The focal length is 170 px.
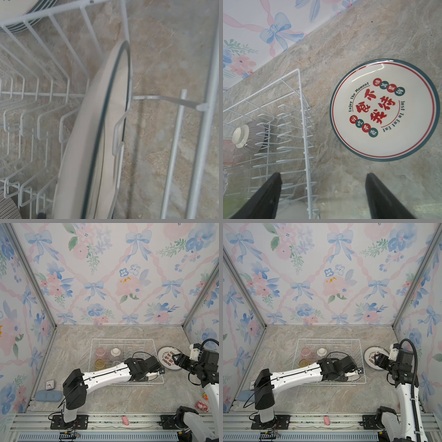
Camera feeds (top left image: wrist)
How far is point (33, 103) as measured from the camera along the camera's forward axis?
26.5 centimetres

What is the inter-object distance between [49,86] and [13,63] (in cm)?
8.4

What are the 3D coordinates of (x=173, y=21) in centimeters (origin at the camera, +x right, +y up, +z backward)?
(6.1, 8.6, -22.2)

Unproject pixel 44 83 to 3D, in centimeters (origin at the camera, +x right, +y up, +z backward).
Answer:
(-9.9, 3.8, -25.9)

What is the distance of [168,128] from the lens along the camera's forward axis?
226 mm

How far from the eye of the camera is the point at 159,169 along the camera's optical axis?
22.9 centimetres

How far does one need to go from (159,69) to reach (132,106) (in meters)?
0.047

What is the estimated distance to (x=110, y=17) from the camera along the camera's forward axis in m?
0.234

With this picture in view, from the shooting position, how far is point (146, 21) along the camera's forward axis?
22.6 cm

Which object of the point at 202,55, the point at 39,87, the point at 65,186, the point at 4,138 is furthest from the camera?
the point at 4,138

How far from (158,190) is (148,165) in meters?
0.029

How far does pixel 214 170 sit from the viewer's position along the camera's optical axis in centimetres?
21.9

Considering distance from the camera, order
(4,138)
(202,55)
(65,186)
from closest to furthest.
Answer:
(65,186)
(202,55)
(4,138)

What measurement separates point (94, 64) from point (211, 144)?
151 millimetres

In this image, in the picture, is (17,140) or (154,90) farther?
(17,140)

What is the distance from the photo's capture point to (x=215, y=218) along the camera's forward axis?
0.722 ft

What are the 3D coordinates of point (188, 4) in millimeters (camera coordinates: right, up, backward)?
(73, 97, -218)

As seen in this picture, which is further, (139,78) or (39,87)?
(39,87)

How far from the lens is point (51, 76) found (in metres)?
0.255

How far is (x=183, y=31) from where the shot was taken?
0.722 ft

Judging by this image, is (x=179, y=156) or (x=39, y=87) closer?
(x=179, y=156)

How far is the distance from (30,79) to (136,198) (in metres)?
0.221
